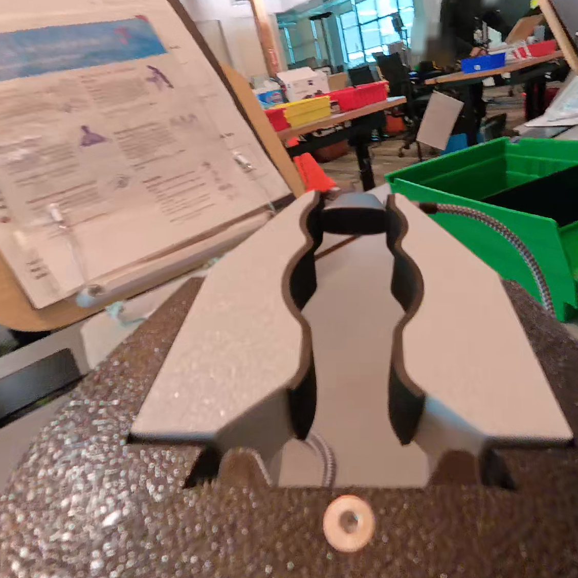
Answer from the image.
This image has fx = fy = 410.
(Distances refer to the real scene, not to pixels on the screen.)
Between point <180, 511> and point <517, 223>, what's the distance? No need to be exact. Don't use digits.
=> thirty-four centimetres
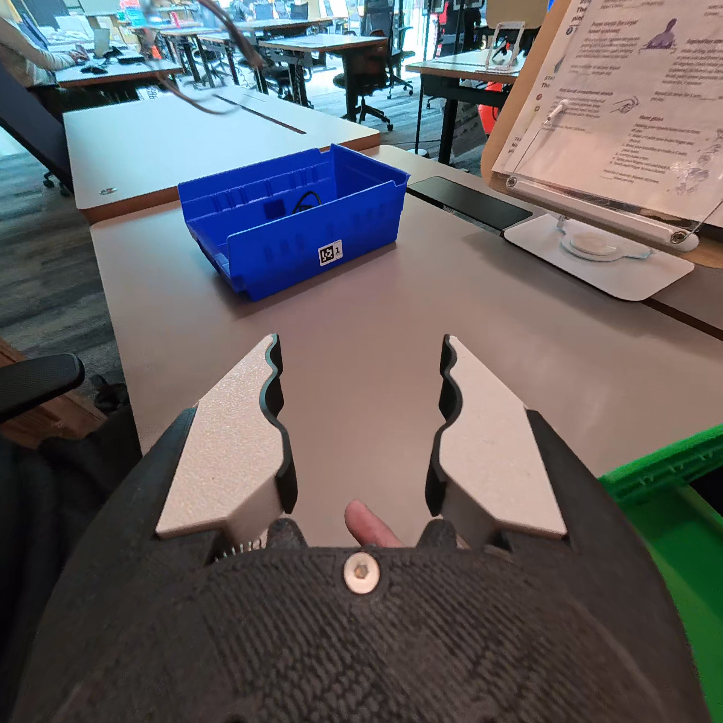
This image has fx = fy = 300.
Between point <319, 170> and point <534, 276>, what's the distance? No need to be exact. Don't use digits.
=> forty-two centimetres
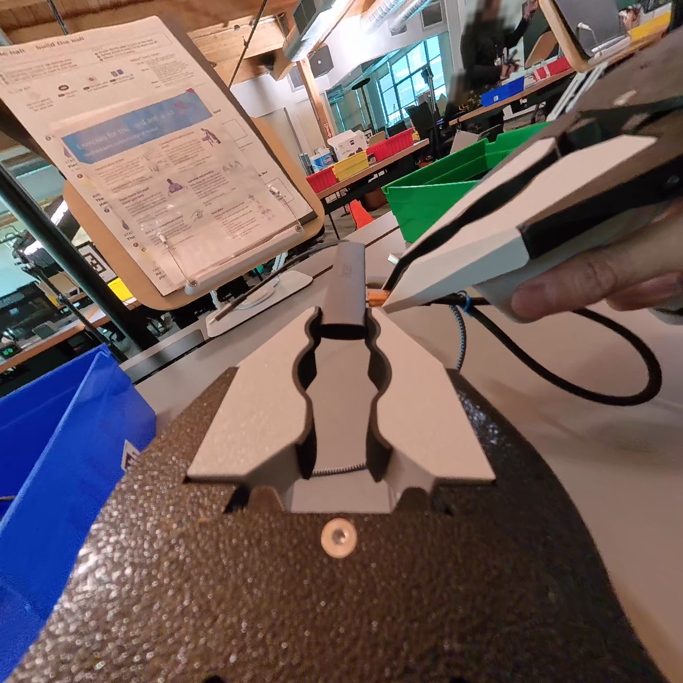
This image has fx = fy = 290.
Between point <621, 374> and point <456, 303>, what's the distance? No need to be exact. Don't use digits.
=> thirteen centimetres
